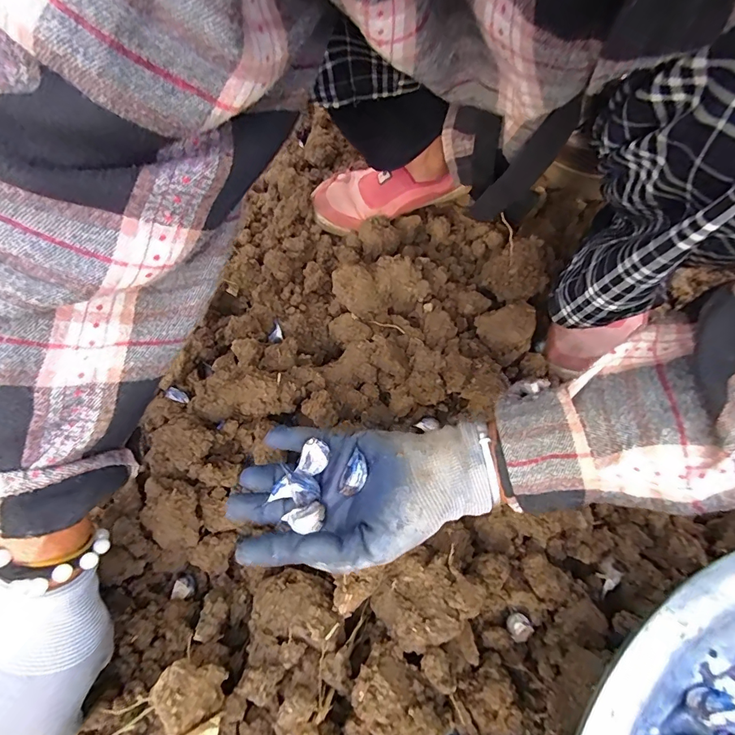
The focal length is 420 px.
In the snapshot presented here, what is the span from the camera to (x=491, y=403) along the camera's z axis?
0.393m

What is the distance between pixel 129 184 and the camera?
18.1cm

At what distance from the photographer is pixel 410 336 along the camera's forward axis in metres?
0.471

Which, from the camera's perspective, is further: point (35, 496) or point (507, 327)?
point (507, 327)

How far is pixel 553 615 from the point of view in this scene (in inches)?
13.76

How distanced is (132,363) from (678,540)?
43.8 cm

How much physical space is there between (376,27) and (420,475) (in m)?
0.235

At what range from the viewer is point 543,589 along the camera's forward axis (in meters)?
0.349

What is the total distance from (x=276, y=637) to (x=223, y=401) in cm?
19.3

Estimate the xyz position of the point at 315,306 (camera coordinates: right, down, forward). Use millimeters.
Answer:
(-65, -77, 532)

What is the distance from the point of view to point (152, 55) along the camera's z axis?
159 millimetres

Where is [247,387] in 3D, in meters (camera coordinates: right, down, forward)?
(-0.107, 0.017, 0.379)

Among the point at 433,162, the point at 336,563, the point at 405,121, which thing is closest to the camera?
the point at 336,563

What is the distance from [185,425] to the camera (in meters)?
0.367

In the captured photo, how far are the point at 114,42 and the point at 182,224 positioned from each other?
71 millimetres

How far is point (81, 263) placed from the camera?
191 mm

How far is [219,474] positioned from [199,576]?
9.9 cm

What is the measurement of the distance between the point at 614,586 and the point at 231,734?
321mm

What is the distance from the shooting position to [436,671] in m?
0.283

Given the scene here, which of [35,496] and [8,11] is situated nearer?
[8,11]

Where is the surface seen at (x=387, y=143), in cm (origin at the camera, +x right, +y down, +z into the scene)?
(2.2, -24.0, 45.6)

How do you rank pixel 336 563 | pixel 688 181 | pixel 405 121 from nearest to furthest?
pixel 688 181 → pixel 336 563 → pixel 405 121
